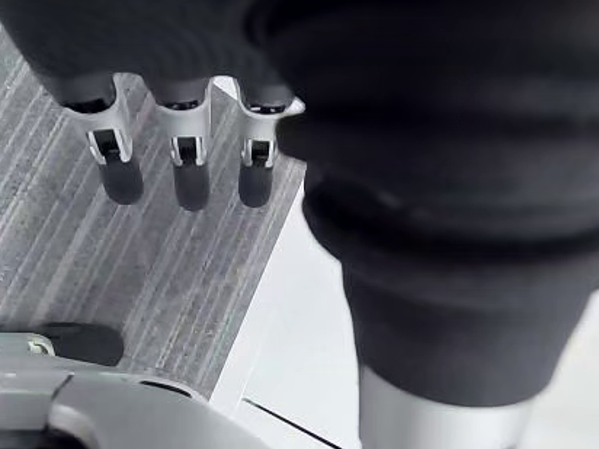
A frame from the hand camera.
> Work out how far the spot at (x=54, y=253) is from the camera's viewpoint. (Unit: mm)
Roughly 513 millimeters.
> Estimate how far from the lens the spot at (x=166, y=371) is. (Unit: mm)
566 millimeters, roughly.
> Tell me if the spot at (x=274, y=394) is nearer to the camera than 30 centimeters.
No
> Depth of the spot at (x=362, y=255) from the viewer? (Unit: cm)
It's about 6.3 centimeters away.
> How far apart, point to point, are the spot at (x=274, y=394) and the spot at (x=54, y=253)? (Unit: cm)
Best guess: 31.3 centimeters.
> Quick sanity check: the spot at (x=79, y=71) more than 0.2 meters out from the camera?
No
